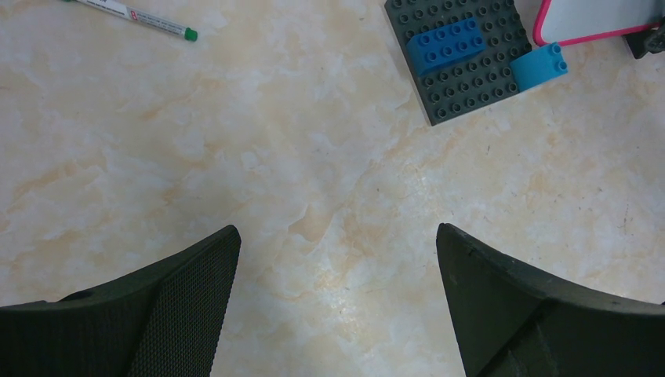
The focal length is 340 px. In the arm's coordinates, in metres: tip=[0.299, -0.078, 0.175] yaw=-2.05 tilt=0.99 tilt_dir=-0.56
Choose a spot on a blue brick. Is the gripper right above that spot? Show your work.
Blue brick: pixel (451, 43)
Where the gripper would land: (316, 230)
Offset right in the image ~ 0.120 m
Offset up in the image ~ 0.170 m
Image right, in the arm's axes = (cos(yaw), sin(yaw)) = (cos(-2.05), sin(-2.05)) = (-0.461, -0.887)
Image up, in the arm's axes = (-sin(yaw), cos(yaw)) = (0.887, -0.461)
Move = offset right * image right + offset up * image up = 0.120 * (-0.461, -0.887) + 0.170 * (0.887, -0.461) = (0.095, -0.185) m
Goal = tip + move = (0.299, -0.078) + (0.095, -0.185) = (0.394, -0.263) m
Length of the move = sqrt(0.095**2 + (-0.185)**2) = 0.208 m
Lined up (within 0.02 m)? 0.208 >= 0.02, so no
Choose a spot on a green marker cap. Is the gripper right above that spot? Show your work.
Green marker cap: pixel (190, 33)
Where the gripper would land: (316, 230)
Offset right in the image ~ -0.112 m
Offset up in the image ~ 0.170 m
Image right, in the arm's axes = (cos(yaw), sin(yaw)) = (cos(-2.05), sin(-2.05)) = (-0.461, -0.887)
Image up, in the arm's axes = (-sin(yaw), cos(yaw)) = (0.887, -0.461)
Move = offset right * image right + offset up * image up = -0.112 * (-0.461, -0.887) + 0.170 * (0.887, -0.461) = (0.202, 0.021) m
Goal = tip + move = (0.299, -0.078) + (0.202, 0.021) = (0.501, -0.057) m
Length of the move = sqrt(0.202**2 + 0.021**2) = 0.203 m
Lined up (within 0.02 m)? 0.203 >= 0.02, so no
